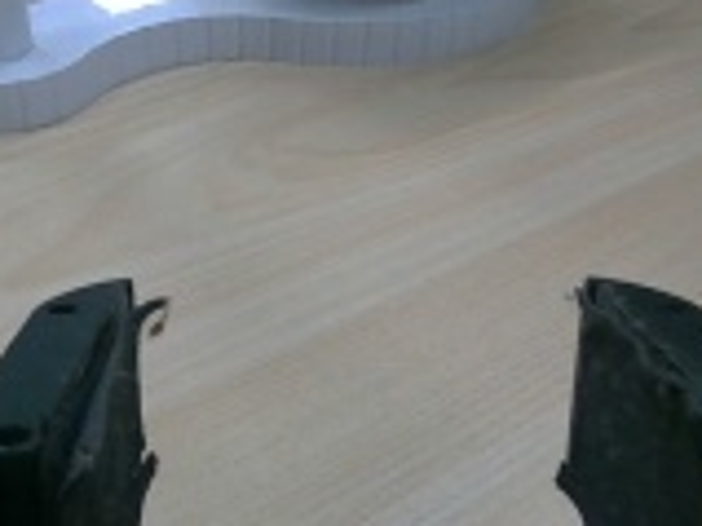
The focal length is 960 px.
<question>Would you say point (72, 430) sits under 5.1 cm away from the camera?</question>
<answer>nope</answer>
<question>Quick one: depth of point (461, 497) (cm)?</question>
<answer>Point (461, 497) appears at a camera distance of 17.5 cm.</answer>
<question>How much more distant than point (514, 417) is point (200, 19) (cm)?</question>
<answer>Along the optical axis, point (200, 19) is offset behind point (514, 417) by 10.7 cm.</answer>
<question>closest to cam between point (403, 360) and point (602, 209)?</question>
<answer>Weighing point (403, 360) against point (602, 209) for camera distance, the nearer is point (403, 360).</answer>
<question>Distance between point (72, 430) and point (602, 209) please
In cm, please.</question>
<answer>Point (72, 430) and point (602, 209) are 20.0 cm apart.</answer>
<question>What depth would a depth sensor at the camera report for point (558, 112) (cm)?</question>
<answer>In this image, the depth of point (558, 112) is roughly 29.4 cm.</answer>
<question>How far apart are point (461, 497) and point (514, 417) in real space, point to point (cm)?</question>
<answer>The distance of point (461, 497) from point (514, 417) is about 2.4 cm.</answer>
